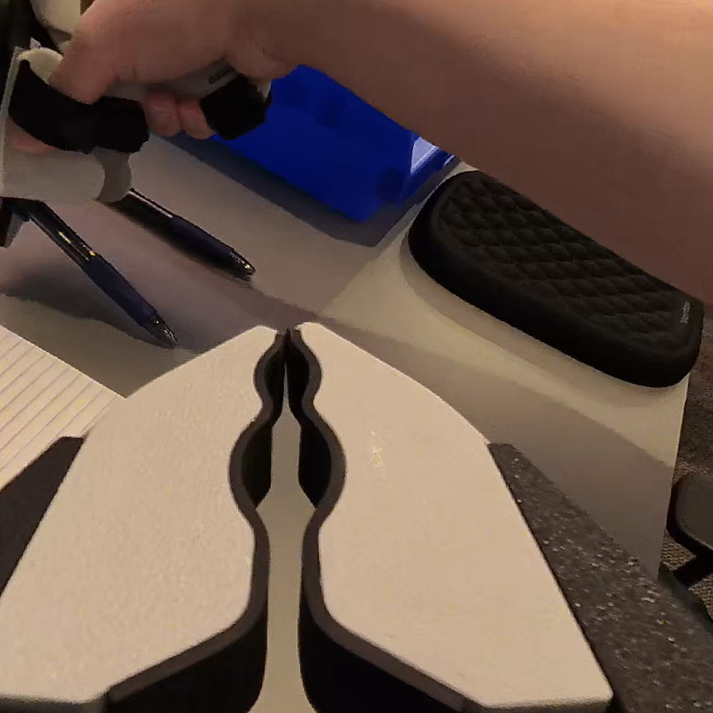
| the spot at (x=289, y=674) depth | 24.6 centimetres |
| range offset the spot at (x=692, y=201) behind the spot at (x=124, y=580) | 17.5 centimetres |
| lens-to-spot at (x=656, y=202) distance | 25.1 centimetres |
